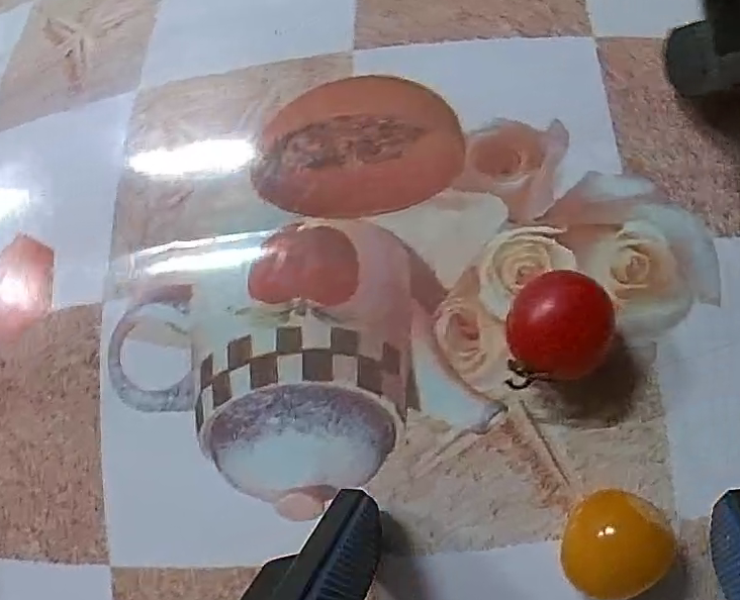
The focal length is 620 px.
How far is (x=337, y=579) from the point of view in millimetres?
97

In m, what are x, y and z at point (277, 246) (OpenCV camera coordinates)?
(-0.022, -0.013, 0.148)

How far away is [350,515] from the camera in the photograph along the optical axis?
0.110 metres

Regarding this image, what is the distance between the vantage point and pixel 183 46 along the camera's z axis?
175 mm

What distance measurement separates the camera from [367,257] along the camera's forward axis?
143 mm

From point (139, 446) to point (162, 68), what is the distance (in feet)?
0.353

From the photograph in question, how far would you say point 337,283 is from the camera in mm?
142

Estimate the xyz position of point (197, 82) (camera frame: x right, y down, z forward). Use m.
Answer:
(-0.053, -0.062, 0.169)

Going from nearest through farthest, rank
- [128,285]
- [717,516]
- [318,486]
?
1. [717,516]
2. [318,486]
3. [128,285]

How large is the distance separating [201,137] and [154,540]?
10.1 centimetres

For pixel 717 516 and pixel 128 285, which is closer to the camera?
pixel 717 516

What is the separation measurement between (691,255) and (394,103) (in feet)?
0.273

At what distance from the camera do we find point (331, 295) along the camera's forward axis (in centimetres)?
14.2

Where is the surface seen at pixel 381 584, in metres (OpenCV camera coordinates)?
(0.000, 0.059, 0.121)

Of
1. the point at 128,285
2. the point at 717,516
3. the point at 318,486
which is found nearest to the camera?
the point at 717,516

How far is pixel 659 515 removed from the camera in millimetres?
103

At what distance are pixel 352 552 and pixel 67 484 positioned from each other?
0.082 metres

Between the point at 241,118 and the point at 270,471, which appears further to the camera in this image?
the point at 241,118

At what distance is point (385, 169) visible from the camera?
149mm

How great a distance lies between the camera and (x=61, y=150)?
171mm

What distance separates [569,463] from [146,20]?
0.182 meters

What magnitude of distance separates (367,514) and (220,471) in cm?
3.8

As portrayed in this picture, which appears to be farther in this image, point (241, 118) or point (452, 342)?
point (241, 118)
